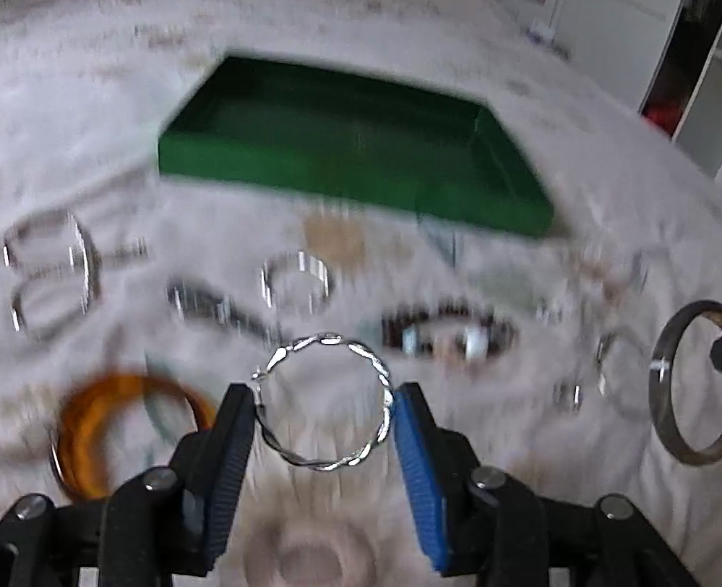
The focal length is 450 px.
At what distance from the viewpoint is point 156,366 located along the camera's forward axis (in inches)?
7.60

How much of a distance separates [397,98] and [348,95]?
0.054m

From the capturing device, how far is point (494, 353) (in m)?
0.242

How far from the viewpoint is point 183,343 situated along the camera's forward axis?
0.671 feet

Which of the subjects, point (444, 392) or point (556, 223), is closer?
point (444, 392)

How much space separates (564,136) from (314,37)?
420 millimetres

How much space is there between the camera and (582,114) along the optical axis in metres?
0.676

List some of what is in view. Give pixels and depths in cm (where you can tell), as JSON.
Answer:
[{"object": "bead bracelet", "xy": [447, 336]}, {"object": "amber bangle", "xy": [79, 442]}, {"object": "silver ring bracelet", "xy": [296, 283]}, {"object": "twisted silver bangle", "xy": [301, 352]}, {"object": "green tray", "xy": [389, 184], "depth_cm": 30.0}]

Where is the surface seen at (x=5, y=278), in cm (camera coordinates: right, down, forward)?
(-20.3, -0.7, 19.5)

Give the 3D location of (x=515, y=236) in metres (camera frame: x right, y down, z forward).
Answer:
(0.122, -0.043, 0.332)

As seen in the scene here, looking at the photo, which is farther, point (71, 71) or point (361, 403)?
point (71, 71)

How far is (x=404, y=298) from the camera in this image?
258 mm

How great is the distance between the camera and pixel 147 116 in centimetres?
34.5

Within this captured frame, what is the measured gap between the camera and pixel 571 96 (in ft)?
2.527

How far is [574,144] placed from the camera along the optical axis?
0.529 metres

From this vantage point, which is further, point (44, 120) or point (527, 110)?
point (527, 110)

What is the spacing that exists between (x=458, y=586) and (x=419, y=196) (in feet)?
0.804

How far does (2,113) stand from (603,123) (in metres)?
0.906
